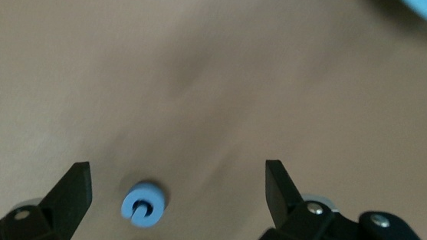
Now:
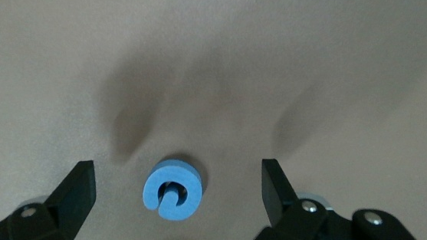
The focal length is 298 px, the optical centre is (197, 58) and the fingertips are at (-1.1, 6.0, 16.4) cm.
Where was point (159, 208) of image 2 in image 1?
[132, 218]
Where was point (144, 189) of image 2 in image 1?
[123, 203]
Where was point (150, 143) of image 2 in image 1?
[131, 170]
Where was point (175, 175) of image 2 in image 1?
[146, 195]
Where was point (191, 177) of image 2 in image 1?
[157, 198]
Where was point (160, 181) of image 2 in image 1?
[134, 199]
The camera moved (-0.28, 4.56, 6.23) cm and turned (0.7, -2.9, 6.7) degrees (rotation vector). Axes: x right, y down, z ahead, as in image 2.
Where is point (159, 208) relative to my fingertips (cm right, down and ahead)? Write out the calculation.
In image 1: (132, 218)
Lens distortion: small
Without the rotation = (132, 218) rotated by (-0.7, 2.9, -6.7) degrees = (166, 227)
Parallax in y = 227 - 208 = 19 px
Pixels from centre = 227 - 58 = 169 px
Depth = (focal length * move down - pixels from centre * move ahead) / parallax = (298 * 4.56 - 169 * 6.23) / 19 = (1358.88 - 1052.87) / 19 = 306.01 / 19 = 16.1 cm
Right of the camera = (x - centre x) * depth / focal length = (159 - 197) * 16.1 / 298 = -2.1 cm
Down from the camera = (y - centre y) * depth / focal length = (208 - 58) * 16.1 / 298 = 8.1 cm
Offset = (right, down, depth) - fingertips = (-2.1, 8.1, 16.1) - (-1.1, 6.0, 16.4) = (-1.0, 2.1, -0.3) cm
Between the fingers? no
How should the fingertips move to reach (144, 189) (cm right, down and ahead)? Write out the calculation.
In image 1: (123, 203)
Lens distortion: small
Without the rotation = (123, 203) rotated by (-0.7, 2.9, -6.7) degrees = (156, 213)
Parallax in y = 213 - 189 = 24 px
Pixels from centre = 213 - 58 = 155 px
Depth = (focal length * move down - pixels from centre * move ahead) / parallax = (298 * 4.56 - 155 * 6.23) / 24 = (1358.88 - 965.65) / 24 = 393.23 / 24 = 16.4 cm
Right of the camera = (x - centre x) * depth / focal length = (144 - 197) * 16.4 / 298 = -2.9 cm
Down from the camera = (y - centre y) * depth / focal length = (189 - 58) * 16.4 / 298 = 7.2 cm
Offset = (right, down, depth) - fingertips = (-2.9, 7.2, 16.4) - (-1.1, 6.0, 16.4) = (-1.8, 1.2, 0.0) cm
Between the fingers? maybe
